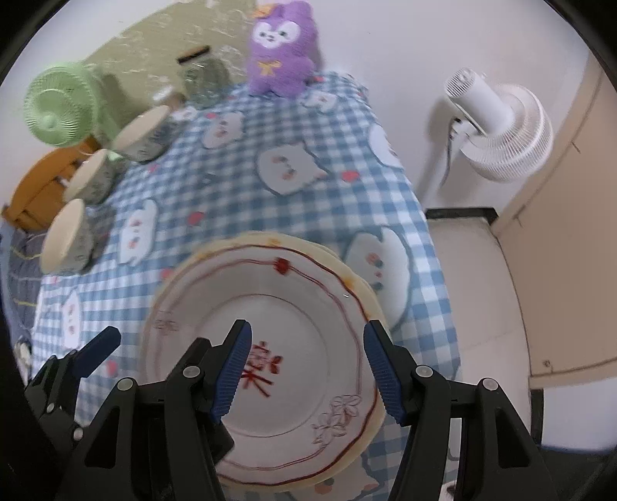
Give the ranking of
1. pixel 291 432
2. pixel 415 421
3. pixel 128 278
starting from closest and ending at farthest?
pixel 415 421 → pixel 291 432 → pixel 128 278

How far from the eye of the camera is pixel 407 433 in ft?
0.50

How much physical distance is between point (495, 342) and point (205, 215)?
3.895ft

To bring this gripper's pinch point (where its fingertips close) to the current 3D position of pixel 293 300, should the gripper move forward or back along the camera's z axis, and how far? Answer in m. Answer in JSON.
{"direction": "forward", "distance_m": 0.048}

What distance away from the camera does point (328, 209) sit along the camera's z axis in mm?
248

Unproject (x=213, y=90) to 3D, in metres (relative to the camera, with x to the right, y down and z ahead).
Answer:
(-0.191, -0.356, 0.360)

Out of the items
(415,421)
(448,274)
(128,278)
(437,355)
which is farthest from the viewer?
(448,274)

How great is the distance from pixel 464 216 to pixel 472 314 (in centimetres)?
51.8

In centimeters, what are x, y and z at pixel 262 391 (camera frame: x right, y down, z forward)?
(-3.3, 9.4, 15.7)

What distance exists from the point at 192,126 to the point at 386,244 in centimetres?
40.7

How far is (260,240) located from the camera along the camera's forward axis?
0.616 feet

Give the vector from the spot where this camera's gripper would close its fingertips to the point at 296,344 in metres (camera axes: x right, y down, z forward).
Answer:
(-0.009, 0.022, 0.040)

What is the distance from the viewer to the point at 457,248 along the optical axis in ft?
3.23

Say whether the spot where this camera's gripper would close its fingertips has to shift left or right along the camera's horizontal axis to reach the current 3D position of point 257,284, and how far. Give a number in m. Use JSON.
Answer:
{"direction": "left", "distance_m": 0.039}

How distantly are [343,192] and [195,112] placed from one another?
1.309 ft

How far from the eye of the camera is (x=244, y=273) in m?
0.18

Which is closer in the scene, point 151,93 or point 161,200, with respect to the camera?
point 161,200

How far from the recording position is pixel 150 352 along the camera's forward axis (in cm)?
15.2

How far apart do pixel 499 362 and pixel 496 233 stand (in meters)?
0.67

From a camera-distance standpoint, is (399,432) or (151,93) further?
(151,93)

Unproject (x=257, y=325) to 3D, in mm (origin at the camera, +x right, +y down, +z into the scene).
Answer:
(-38, 47, 178)

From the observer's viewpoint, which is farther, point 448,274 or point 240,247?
point 448,274

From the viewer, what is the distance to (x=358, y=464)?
145mm

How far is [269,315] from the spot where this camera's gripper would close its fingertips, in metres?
0.06

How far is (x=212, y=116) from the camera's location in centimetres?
36.9

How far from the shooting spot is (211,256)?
180mm

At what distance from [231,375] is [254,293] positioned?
10.4cm
